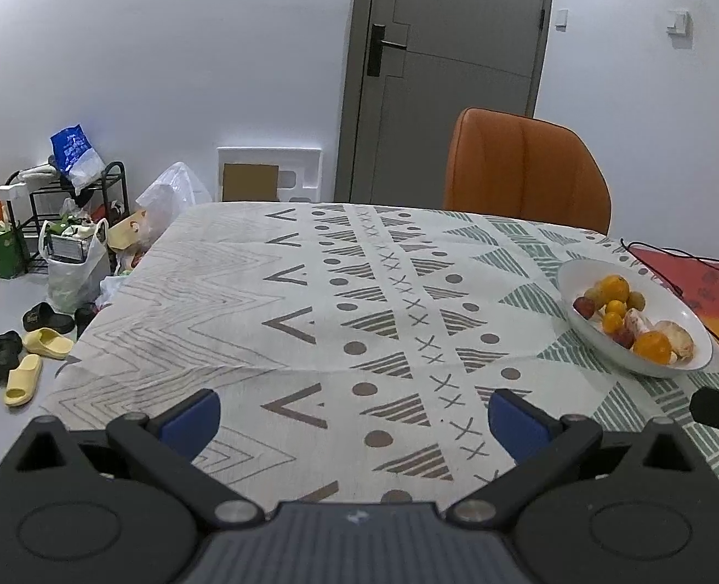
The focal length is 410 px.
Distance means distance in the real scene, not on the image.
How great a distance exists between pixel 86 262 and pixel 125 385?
4.623ft

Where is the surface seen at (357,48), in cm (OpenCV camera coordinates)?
(-0.9, -100.7, 147.0)

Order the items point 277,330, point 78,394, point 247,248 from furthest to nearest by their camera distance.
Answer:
1. point 247,248
2. point 277,330
3. point 78,394

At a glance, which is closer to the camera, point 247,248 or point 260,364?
point 260,364

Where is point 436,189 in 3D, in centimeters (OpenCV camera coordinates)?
(35.7, -47.4, 182.8)

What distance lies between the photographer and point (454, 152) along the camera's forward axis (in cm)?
77.3

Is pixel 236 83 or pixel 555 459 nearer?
pixel 555 459

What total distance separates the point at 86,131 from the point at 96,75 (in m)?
0.270

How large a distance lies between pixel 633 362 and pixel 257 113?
5.443 ft

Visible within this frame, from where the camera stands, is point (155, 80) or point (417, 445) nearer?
point (417, 445)

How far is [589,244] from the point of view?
597mm

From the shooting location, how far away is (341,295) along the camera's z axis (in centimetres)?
38.1

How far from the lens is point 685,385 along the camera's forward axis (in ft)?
1.028

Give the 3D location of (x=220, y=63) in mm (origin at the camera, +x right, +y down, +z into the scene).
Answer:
(-579, -952, 1434)

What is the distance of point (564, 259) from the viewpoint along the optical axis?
1.719ft

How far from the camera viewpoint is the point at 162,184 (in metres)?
1.473

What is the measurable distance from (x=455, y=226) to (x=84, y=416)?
0.510 m

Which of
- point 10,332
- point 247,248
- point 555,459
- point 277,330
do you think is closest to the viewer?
point 555,459

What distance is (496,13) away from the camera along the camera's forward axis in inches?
55.63

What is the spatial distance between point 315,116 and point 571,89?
1.090 metres

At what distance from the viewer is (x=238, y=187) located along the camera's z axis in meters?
1.678

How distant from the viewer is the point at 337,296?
0.378 metres

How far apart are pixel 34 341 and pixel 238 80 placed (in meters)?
1.325
